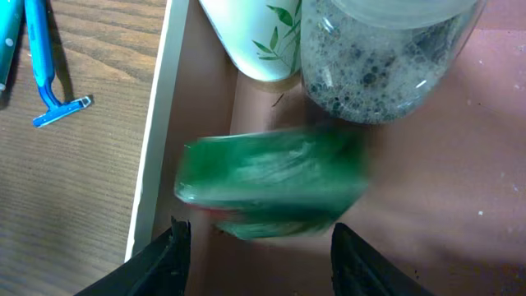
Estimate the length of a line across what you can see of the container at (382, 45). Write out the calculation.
Real size ≈ 3.9 cm
Edges: (302, 62), (451, 62)
Apparent size = 451 - 302 = 149 px
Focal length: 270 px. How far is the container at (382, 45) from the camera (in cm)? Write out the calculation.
Depth = focal length × real size / apparent size = 270 × 3.9 / 149 = 7.1 cm
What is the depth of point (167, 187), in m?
0.10
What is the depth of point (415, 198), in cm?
15.5
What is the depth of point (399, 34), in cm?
6.2
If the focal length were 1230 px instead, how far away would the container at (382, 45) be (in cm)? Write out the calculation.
Depth = focal length × real size / apparent size = 1230 × 3.9 / 149 = 32.2 cm
